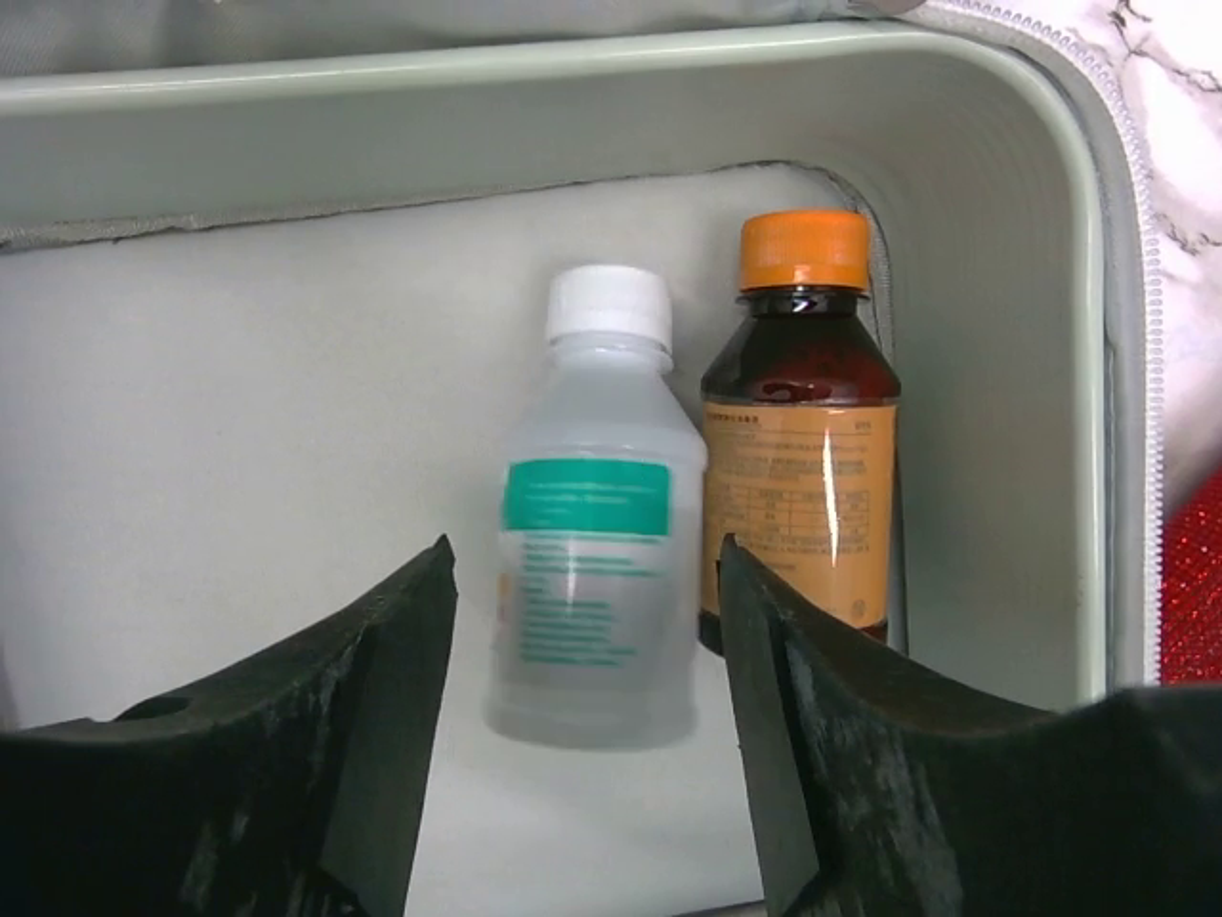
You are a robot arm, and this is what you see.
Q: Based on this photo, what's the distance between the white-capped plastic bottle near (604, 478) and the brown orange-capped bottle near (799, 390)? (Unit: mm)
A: Estimated: 44 mm.
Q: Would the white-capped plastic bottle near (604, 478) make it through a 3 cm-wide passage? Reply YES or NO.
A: NO
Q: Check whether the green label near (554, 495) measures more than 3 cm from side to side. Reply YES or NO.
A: NO
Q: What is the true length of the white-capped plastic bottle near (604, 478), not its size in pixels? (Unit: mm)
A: My estimate is 102 mm.
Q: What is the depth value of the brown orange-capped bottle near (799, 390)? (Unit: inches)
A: Maybe 6.1 in.
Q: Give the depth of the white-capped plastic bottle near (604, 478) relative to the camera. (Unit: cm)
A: 15.3 cm or so.
